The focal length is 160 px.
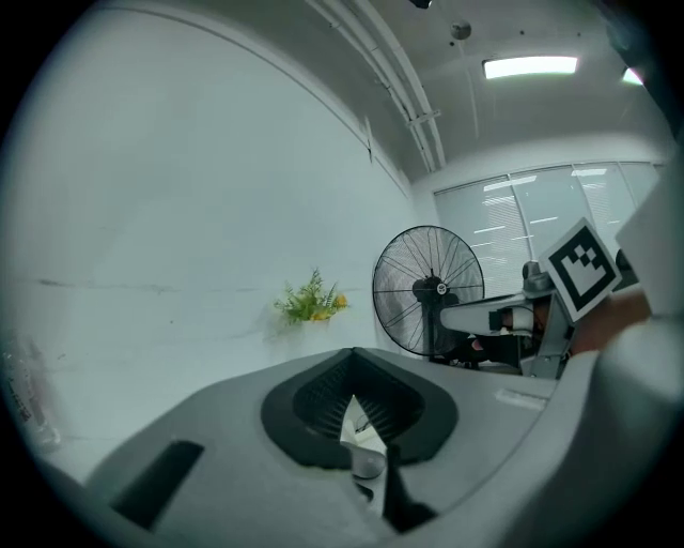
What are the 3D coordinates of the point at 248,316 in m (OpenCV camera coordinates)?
(-0.235, 0.107, 0.354)

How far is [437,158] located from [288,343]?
2505mm

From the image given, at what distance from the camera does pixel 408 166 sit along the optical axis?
2.082 meters

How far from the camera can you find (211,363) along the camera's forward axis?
0.868 ft

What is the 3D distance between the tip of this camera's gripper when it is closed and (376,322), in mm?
766

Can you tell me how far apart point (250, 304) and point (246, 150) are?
17.49 inches

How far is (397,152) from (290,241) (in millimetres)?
2311

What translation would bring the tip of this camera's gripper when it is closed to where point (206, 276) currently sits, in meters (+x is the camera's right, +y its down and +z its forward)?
(-0.308, -0.044, 0.179)

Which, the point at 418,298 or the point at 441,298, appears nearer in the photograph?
the point at 441,298

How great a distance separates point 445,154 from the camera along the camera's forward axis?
1759 millimetres

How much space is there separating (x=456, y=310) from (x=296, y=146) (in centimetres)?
71.7

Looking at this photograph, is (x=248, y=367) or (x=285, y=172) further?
(x=285, y=172)

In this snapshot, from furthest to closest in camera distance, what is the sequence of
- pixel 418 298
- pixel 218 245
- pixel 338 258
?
pixel 418 298, pixel 338 258, pixel 218 245

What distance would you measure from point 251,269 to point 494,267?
2299 mm

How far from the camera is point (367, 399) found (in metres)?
0.087

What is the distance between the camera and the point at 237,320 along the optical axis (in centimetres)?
33.2

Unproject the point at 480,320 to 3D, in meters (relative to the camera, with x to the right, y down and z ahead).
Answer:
(0.135, 0.048, 0.129)

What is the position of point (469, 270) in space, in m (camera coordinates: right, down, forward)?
(0.784, -0.014, 0.863)

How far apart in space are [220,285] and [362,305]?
58.0cm

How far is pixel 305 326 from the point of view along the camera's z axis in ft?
1.578

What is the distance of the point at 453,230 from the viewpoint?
179.6 cm

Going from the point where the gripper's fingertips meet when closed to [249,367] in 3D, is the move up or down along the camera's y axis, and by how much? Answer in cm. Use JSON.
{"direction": "down", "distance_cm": 18.2}

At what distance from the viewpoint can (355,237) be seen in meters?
0.762

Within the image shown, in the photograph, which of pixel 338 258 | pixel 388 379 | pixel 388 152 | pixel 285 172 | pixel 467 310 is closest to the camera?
pixel 388 379

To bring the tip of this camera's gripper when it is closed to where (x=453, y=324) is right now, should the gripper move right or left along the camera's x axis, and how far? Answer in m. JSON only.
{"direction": "right", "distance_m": 0.115}

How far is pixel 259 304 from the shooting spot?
37.9cm

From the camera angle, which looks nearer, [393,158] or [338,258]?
[338,258]
